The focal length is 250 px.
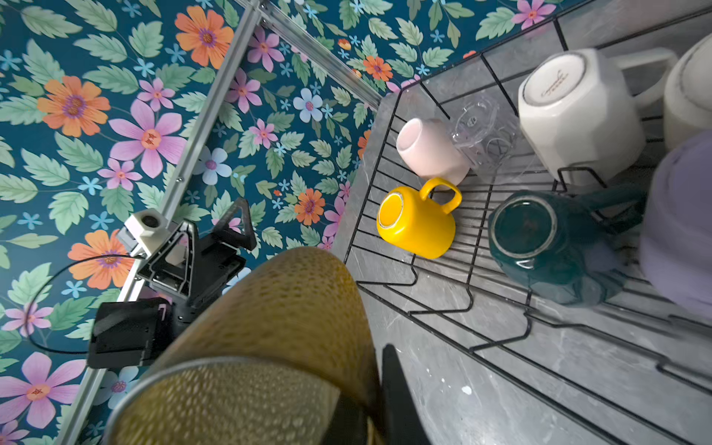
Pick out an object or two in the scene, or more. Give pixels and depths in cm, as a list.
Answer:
- dark green mug (539, 239): 18.1 cm

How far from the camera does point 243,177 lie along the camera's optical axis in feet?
2.133

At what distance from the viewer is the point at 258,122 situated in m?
0.652

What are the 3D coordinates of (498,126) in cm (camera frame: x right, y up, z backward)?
(14.9, 9.6, -28.5)

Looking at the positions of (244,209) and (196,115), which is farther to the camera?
(196,115)

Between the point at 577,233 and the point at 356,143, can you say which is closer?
the point at 577,233

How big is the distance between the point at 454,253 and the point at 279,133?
1.795 feet

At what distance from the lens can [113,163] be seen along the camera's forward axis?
517 mm

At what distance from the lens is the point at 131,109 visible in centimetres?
51.8

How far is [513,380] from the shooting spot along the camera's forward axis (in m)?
0.186

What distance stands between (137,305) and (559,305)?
0.511 meters

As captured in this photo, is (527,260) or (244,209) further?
(244,209)

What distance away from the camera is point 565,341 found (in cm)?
25.8

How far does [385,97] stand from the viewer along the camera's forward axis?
75.7 centimetres

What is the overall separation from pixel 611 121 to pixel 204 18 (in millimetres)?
745

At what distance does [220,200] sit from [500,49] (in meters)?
0.686

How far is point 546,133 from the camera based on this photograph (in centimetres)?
22.1

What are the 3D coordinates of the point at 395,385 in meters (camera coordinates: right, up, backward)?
(0.008, -0.044, -0.069)
